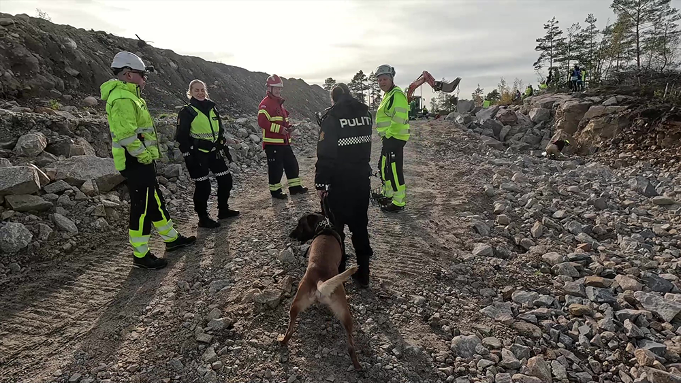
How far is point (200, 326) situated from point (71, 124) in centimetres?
613

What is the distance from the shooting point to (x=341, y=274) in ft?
8.46

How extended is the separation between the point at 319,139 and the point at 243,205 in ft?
12.7

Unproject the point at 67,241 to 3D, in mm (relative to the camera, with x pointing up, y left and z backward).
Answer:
(-692, 3796, -4738)

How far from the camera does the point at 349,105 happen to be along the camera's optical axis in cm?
357

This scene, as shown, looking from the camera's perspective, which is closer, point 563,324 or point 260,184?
point 563,324

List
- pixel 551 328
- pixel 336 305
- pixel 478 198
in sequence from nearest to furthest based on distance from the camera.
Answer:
pixel 336 305, pixel 551 328, pixel 478 198

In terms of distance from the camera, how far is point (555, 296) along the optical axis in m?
3.78

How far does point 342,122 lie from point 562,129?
38.9 ft

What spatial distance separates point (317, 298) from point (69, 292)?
124 inches

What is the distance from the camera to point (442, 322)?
3.35 metres

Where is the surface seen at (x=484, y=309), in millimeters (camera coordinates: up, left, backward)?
(-1237, -1504, -3555)

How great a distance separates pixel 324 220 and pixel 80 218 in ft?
13.1

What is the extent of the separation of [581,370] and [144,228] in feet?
16.3

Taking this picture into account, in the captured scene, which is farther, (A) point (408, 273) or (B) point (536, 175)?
(B) point (536, 175)

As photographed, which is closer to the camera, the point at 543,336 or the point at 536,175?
the point at 543,336

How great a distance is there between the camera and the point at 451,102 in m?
35.7

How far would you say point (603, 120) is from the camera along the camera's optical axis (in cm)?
1072

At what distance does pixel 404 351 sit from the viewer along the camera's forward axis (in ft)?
9.84

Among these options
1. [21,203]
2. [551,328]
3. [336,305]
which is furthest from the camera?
[21,203]

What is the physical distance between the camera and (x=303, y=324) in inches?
129

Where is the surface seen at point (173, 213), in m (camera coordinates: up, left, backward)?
(-0.42, 3.11, -6.33)

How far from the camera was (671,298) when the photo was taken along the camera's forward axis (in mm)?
3504
